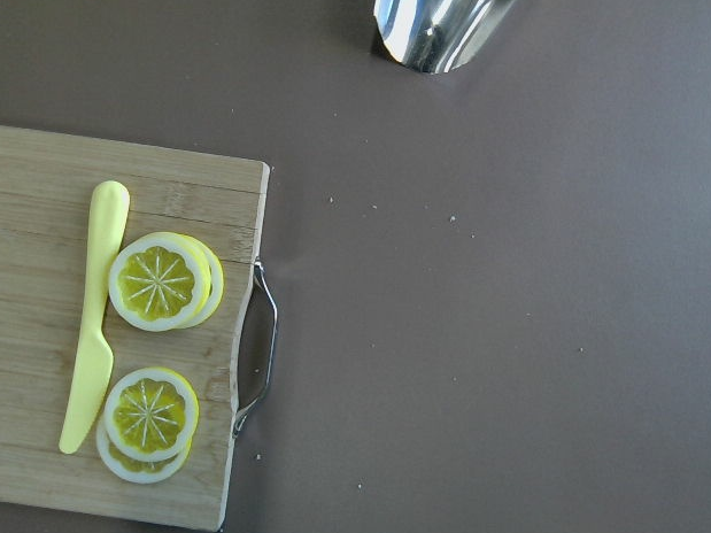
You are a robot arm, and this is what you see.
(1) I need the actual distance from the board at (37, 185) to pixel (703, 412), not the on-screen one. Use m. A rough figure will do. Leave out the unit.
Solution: 0.46
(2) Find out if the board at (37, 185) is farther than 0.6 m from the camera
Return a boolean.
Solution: False
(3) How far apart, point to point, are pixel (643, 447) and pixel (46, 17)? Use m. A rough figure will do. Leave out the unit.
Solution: 0.49
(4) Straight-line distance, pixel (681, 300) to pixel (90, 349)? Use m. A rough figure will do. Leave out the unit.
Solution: 0.38
